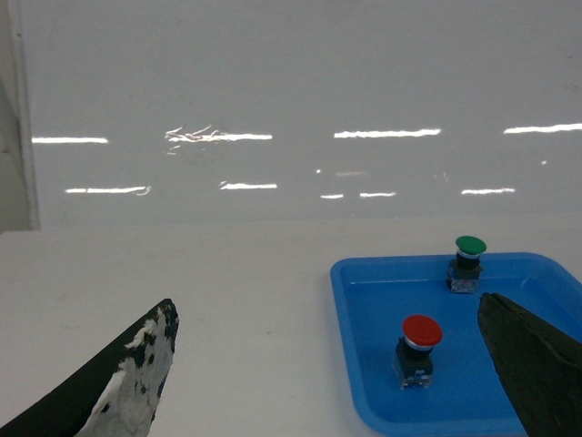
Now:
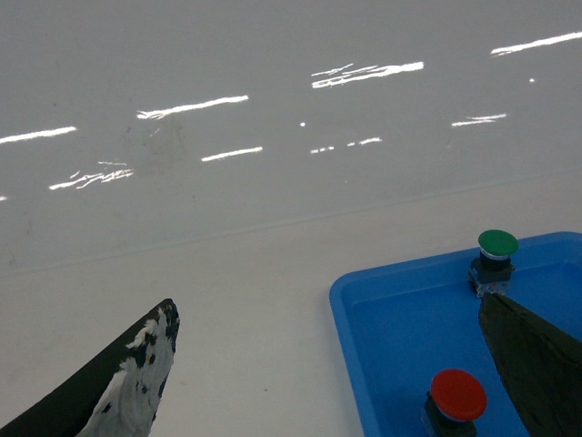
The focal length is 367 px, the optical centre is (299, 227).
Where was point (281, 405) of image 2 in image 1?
[280, 344]
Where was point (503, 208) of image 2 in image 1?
[484, 234]
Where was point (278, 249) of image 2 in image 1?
[291, 240]
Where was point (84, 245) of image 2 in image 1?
[126, 214]
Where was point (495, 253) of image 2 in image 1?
[468, 252]
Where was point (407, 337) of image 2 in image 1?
[390, 311]
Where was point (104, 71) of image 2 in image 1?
[175, 76]
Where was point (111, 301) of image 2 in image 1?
[145, 258]
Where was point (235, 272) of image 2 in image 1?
[253, 251]
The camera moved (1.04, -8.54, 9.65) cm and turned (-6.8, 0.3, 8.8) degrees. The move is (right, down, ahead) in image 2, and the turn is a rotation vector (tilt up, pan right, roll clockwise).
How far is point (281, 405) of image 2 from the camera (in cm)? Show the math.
Match in image 1: (280, 344)
Lens distortion: small
With the camera's turn undone = (280, 344) rotated by (6.8, -0.3, -8.8) degrees = (293, 299)
Shift in y = 299 - 405 = -106 px
Pixels from centre = 299 - 227 = 72 px
Depth = (focal length * move down - pixels from centre * move ahead) / shift = (367 * (-8.54) - 72 * 9.65) / (-106) = (-3134.18 - 694.8) / (-106) = -3828.98 / (-106) = 36.1 cm
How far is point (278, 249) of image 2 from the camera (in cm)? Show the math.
Match in image 1: (291, 240)
Lens distortion: small
With the camera's turn undone = (291, 240) rotated by (6.8, -0.3, -8.8) degrees = (288, 198)
Shift in y = 198 - 249 = -51 px
Pixels from centre = 198 - 227 = -29 px
Depth = (focal length * move down - pixels from centre * move ahead) / shift = (367 * (-8.54) - (-29) * 9.65) / (-51) = (-3134.18 - (-279.85)) / (-51) = -2854.33 / (-51) = 56.0 cm
